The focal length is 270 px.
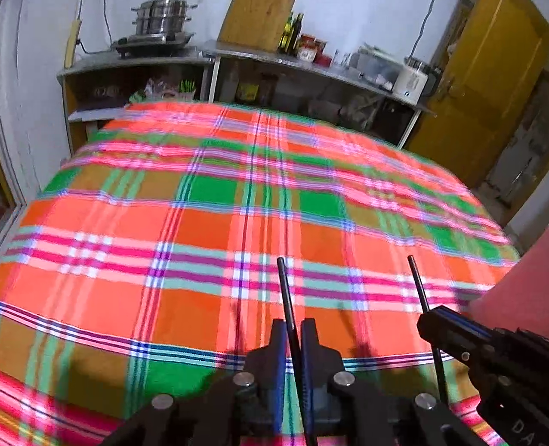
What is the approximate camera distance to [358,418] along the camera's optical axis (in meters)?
0.054

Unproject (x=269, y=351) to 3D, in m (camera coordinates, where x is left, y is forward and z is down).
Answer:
(0.002, 0.091, 0.048)

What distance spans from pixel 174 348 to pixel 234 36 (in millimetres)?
1490

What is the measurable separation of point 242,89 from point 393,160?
3.604 ft

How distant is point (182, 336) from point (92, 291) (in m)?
0.078

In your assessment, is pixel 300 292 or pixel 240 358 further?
pixel 300 292

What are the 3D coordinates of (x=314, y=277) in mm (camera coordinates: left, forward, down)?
(-33, 211, 44)

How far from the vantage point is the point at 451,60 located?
3.266 feet

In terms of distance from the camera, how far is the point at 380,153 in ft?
1.543

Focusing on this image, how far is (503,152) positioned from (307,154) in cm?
357.6

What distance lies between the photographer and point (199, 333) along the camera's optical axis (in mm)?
157

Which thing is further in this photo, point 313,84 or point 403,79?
point 313,84

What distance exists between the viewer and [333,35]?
1211 millimetres

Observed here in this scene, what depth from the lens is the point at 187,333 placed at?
0.155m

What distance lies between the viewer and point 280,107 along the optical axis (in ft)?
4.606

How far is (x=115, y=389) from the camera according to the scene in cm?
11.6

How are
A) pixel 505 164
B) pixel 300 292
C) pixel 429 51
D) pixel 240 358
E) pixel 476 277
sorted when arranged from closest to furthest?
pixel 240 358 < pixel 300 292 < pixel 476 277 < pixel 429 51 < pixel 505 164

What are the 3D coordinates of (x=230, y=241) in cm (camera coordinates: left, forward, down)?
(3.6, 21.7, 1.5)

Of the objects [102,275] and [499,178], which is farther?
[499,178]

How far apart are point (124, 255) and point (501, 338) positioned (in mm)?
270

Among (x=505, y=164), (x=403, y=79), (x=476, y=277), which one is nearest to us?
(x=476, y=277)

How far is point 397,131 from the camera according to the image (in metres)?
1.333

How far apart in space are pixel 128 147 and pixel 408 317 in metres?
0.363
